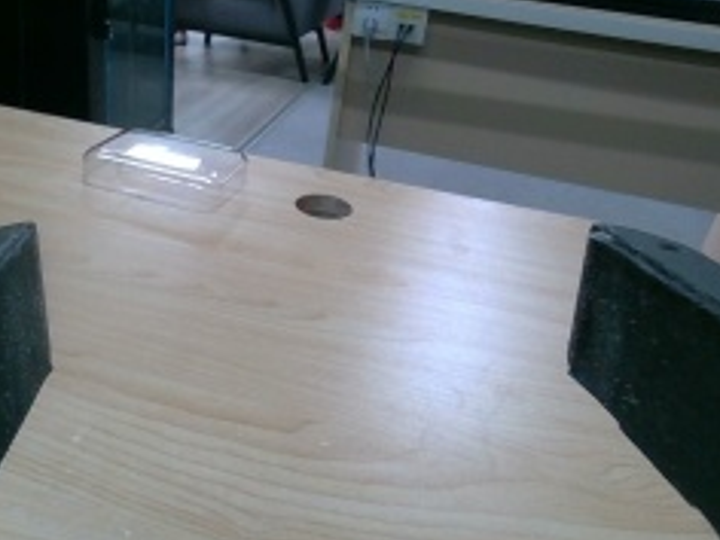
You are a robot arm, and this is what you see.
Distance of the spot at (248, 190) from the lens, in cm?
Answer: 56.9 cm
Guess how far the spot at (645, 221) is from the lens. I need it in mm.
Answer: 1443 mm
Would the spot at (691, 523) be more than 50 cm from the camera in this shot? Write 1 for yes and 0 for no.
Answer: 0
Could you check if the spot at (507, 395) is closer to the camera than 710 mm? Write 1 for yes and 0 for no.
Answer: 1
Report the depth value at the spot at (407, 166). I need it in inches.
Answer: 56.4 in
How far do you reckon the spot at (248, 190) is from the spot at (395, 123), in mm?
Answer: 871 mm
